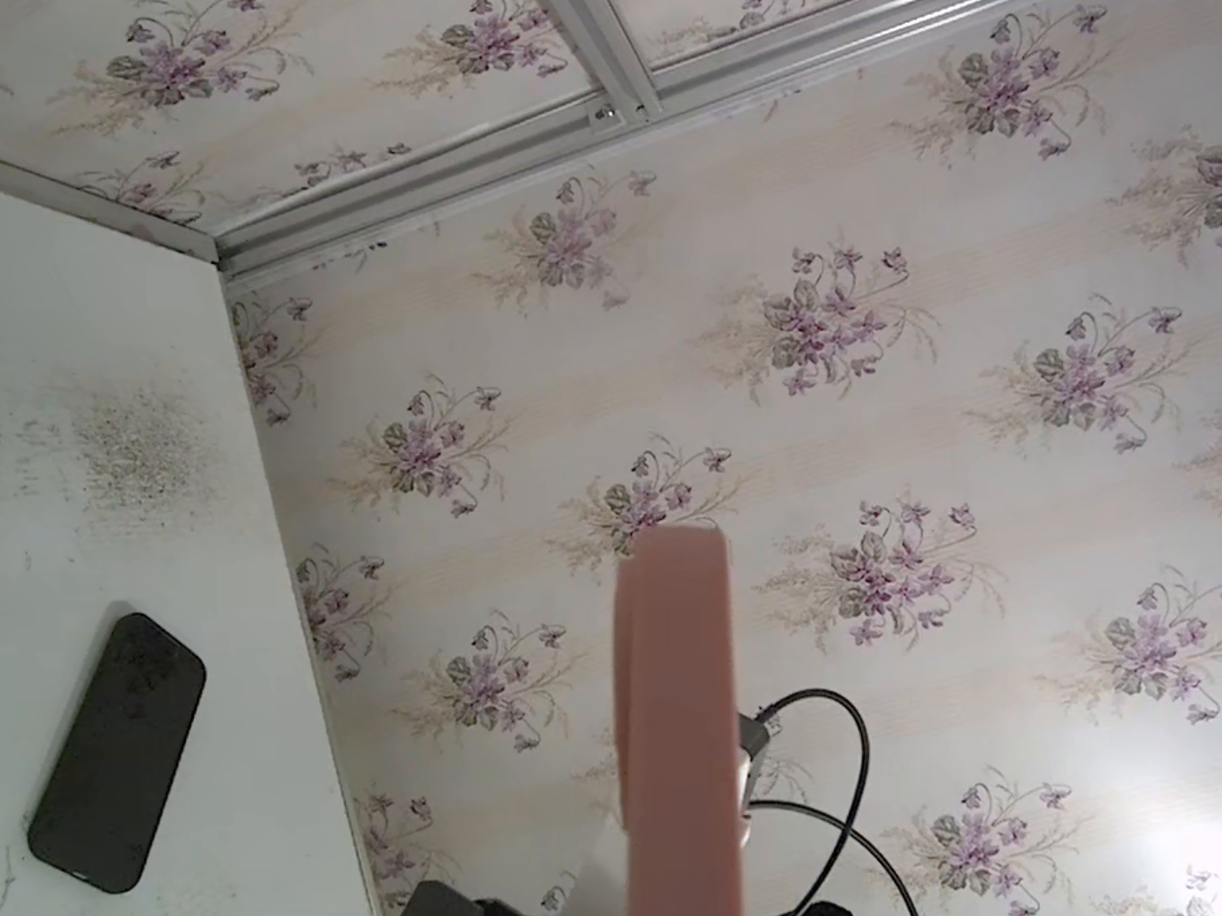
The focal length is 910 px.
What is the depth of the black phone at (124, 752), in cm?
54.4
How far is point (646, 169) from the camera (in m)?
0.803
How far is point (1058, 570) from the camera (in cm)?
77.2
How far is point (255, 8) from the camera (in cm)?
57.8
